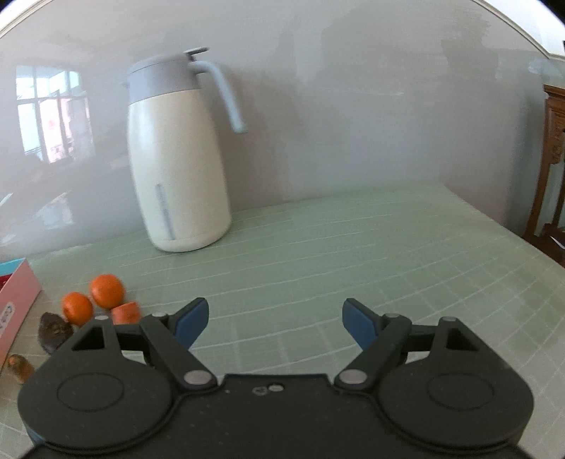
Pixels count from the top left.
Tell me the distance from the viewpoint to point (342,333). A rough figure will do.
I'd say 21 cm.

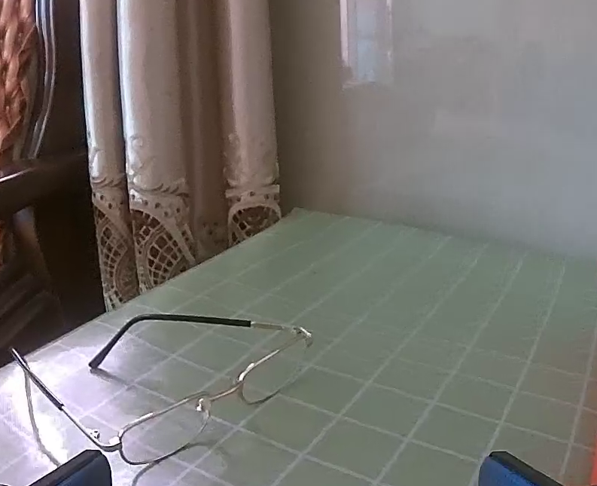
Tell me the distance from the viewpoint to point (117,172). A rough figure will do.
I'd say 58 cm.

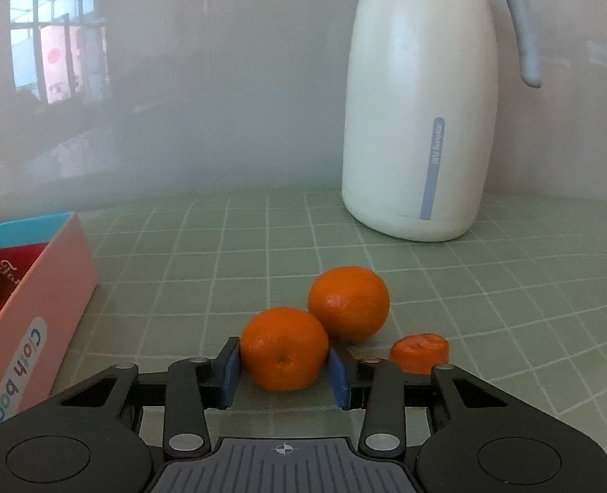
Tell me the distance from the viewpoint to point (383,318). A rough figure will do.
I'd say 16 cm.

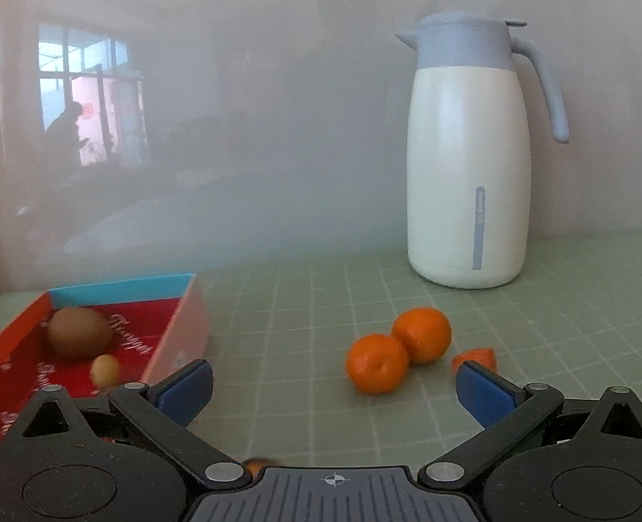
Tell me the distance from the viewpoint to point (99,19). A rough figure will do.
I'd say 36 cm.

